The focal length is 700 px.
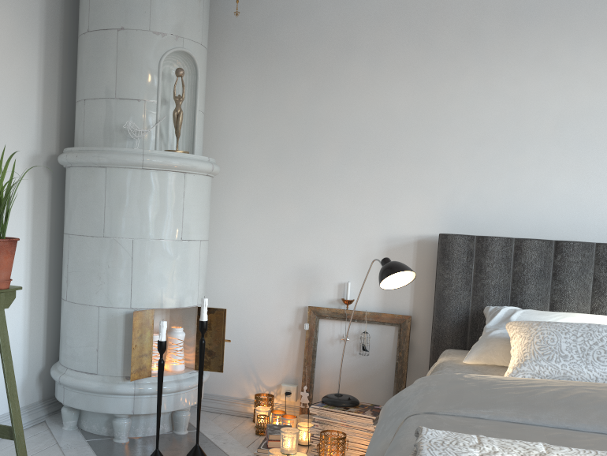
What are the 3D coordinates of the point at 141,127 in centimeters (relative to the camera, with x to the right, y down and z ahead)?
(-73, -45, 315)

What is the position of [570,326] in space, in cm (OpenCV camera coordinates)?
(99, 37, 264)

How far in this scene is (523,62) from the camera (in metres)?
3.37

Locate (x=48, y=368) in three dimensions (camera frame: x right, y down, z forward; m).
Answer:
(-1.31, 0.72, 3.48)

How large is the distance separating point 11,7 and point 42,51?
0.27 metres

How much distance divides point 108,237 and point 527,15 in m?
2.19

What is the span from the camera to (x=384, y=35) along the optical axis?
3548 mm

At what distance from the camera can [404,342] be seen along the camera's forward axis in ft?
11.4

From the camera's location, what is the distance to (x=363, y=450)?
10.1ft

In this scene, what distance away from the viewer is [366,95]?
11.7 ft

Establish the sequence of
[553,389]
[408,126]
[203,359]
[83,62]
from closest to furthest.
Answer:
1. [553,389]
2. [203,359]
3. [83,62]
4. [408,126]

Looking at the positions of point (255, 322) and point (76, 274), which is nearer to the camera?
point (76, 274)

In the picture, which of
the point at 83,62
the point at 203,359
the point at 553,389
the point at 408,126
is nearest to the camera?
the point at 553,389

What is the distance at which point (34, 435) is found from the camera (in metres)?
3.15

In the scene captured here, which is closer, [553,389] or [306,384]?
[553,389]

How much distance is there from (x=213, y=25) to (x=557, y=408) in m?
2.69

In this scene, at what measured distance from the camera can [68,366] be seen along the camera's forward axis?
3193 mm

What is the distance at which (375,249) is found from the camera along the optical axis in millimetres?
3552

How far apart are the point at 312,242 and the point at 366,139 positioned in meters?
0.59

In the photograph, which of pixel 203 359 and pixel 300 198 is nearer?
pixel 203 359

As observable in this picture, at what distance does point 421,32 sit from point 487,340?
5.09 feet

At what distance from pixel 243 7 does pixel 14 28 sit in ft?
3.88

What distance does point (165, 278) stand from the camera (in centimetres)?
316
